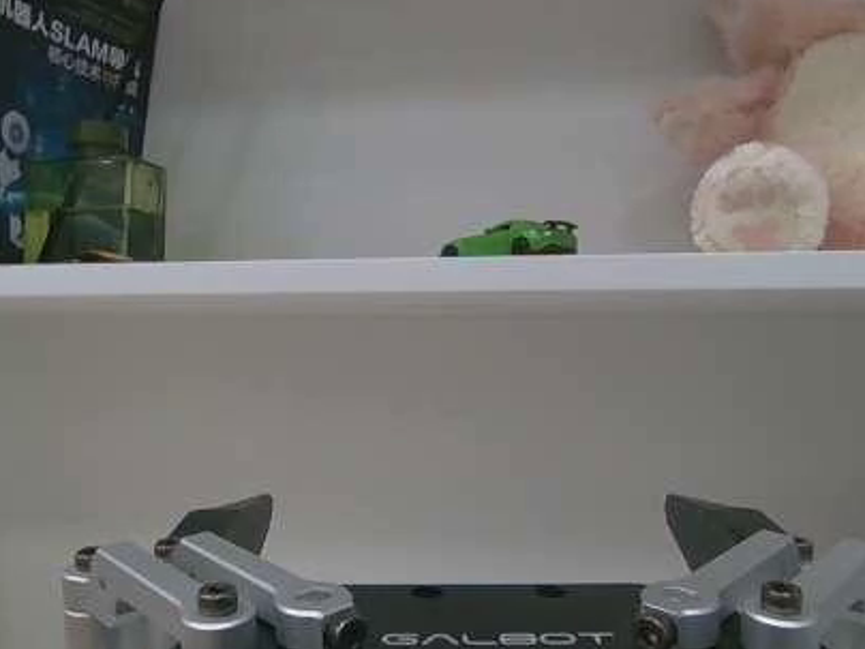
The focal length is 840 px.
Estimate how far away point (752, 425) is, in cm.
62.5
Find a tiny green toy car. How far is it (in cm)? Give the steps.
Position in the image: (517, 236)
Endpoints: (458, 238), (574, 235)
Span in pixels = sqrt((574 - 458)**2 + (238 - 235)**2) = 116 px
Actual span ~ 6.5 cm
Depth = focal length * actual span / span in pixels = 840 * 6.5 / 116 = 47.1 cm
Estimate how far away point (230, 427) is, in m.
0.700
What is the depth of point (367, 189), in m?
0.685
